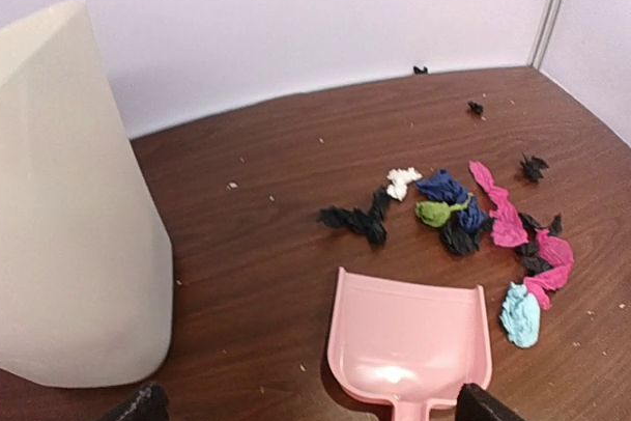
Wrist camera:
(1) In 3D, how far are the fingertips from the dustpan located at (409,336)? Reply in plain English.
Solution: About 9.0 inches.
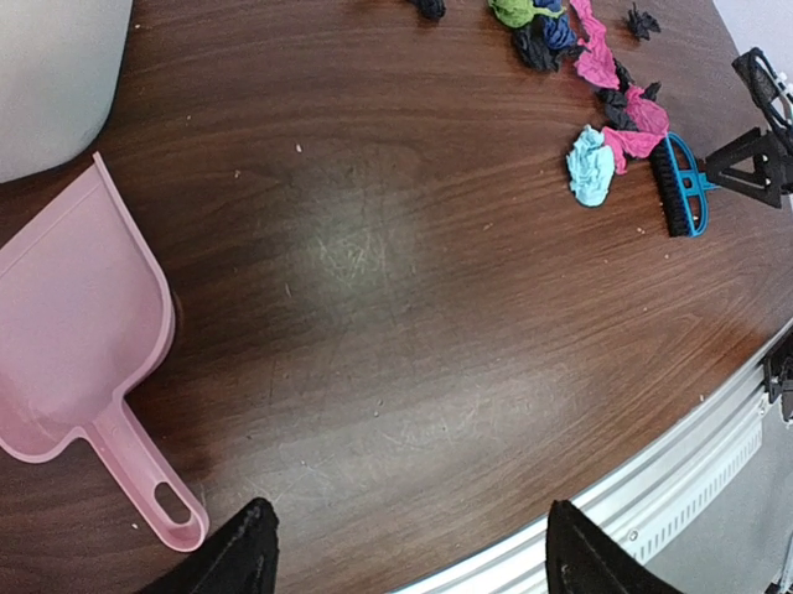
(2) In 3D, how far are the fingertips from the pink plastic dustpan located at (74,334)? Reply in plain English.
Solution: About 8.3 inches.
